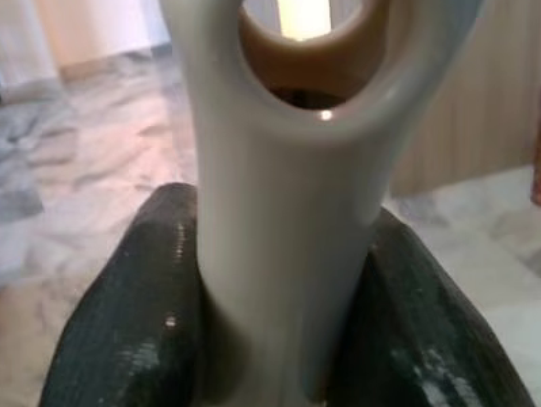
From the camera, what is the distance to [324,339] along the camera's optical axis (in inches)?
2.77

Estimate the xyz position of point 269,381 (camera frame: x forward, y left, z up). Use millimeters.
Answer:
(73, 0, -23)

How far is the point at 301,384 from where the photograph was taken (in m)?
0.075

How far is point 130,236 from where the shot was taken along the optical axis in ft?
0.243

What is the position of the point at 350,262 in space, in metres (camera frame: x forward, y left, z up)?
(0.063, -0.009, -0.006)

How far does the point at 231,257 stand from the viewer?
6.1 centimetres

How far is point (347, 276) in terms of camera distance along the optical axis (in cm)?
6.5

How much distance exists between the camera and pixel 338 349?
0.075 metres

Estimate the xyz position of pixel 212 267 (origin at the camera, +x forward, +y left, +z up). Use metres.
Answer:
(0.064, 0.007, -0.007)

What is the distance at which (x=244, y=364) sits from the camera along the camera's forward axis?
0.071 meters

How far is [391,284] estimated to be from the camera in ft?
0.227

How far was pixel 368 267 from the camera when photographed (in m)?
0.073
